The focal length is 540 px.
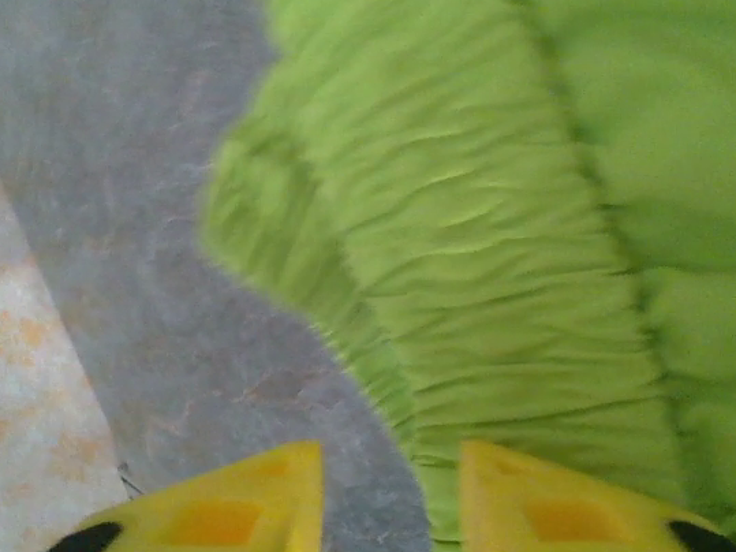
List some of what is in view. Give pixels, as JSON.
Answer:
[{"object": "waistband", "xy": [494, 283]}]

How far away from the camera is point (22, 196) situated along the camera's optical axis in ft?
1.48

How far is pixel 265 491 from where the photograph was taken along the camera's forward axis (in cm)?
7.4

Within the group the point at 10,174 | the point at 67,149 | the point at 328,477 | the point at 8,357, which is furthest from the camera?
the point at 8,357

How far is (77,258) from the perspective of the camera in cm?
41.4

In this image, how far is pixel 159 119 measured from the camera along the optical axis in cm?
24.3

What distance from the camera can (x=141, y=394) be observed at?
17.14 inches

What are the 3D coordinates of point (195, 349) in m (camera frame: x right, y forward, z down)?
(-0.101, 0.318, 0.043)

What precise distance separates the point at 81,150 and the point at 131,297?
0.10 meters

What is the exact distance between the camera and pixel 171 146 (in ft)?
0.80

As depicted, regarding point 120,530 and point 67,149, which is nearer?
point 120,530

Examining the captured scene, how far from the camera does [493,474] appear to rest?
0.08 metres

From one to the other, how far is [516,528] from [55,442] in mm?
628

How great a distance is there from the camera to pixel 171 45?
213 mm

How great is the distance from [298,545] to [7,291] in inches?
22.73

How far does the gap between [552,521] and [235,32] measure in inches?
6.91

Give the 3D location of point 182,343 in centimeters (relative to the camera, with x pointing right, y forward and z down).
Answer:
(-11.3, 33.0, 4.1)
